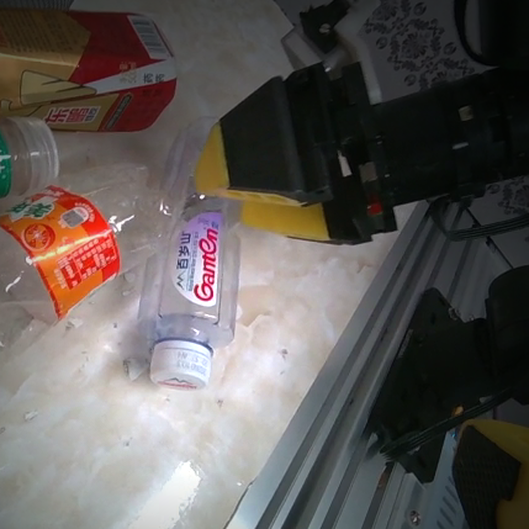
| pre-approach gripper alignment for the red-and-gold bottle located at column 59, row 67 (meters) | 0.083 left; 0.053 up |
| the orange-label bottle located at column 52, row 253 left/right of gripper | left |
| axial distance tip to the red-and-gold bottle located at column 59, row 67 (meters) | 0.209 |
